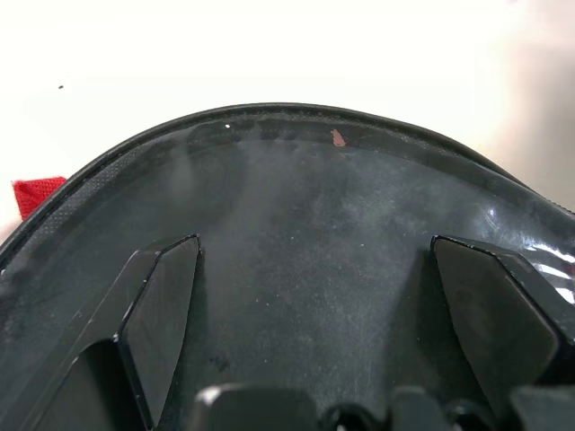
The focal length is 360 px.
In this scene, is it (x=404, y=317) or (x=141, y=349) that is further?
(x=404, y=317)

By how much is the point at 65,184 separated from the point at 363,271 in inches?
3.81

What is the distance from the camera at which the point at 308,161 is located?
0.128 m

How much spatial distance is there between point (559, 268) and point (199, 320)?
10.3 cm

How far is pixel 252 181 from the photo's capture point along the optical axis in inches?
4.79

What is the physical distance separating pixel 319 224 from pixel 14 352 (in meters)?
0.088

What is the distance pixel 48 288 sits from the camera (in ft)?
0.317

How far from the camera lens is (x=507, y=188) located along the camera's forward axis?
11.5 cm

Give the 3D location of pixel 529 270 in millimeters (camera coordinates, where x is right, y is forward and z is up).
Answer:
(49, 71, -11)

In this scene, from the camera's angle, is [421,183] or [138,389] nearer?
[138,389]

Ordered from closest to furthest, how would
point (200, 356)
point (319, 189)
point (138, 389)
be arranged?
point (138, 389) → point (200, 356) → point (319, 189)

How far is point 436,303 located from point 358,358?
1.06 inches

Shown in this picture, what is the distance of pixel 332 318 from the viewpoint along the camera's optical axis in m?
0.095

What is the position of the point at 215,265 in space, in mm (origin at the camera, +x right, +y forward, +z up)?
(-21, 103, -14)

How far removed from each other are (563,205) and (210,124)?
0.505 feet

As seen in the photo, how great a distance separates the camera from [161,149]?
0.126 metres

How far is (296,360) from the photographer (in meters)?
0.088

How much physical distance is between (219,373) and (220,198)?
0.179 feet

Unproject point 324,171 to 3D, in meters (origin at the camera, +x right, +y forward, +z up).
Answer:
(0.013, 0.125, 0.016)

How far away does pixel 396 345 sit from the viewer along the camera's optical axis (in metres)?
0.091

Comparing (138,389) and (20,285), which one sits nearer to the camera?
(138,389)

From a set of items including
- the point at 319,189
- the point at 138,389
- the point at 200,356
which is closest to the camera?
the point at 138,389

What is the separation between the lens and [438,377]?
0.283ft
